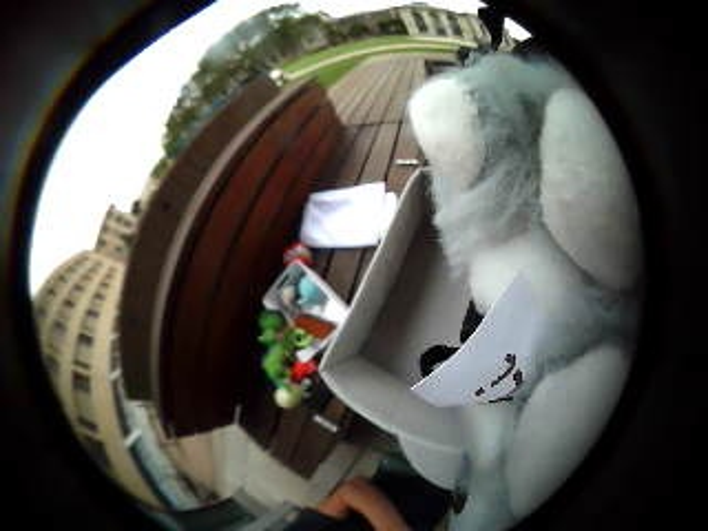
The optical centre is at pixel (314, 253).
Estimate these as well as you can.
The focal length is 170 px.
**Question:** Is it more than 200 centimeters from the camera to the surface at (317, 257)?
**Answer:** no

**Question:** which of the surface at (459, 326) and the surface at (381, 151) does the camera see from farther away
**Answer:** the surface at (381, 151)

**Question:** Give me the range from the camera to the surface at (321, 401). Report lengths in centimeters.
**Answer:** 61.2 centimeters

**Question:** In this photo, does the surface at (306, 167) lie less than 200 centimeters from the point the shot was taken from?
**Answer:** yes

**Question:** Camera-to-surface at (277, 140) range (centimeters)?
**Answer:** 86.5 centimeters

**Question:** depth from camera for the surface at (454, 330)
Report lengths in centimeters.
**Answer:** 24.3 centimeters

